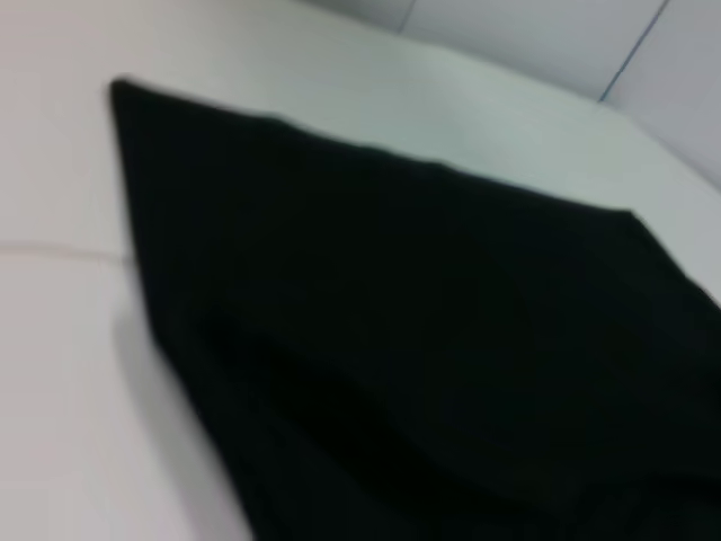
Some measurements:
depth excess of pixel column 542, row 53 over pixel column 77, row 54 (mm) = 577
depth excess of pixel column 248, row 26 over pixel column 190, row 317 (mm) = 360
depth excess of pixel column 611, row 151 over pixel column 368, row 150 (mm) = 327
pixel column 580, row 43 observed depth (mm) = 1060
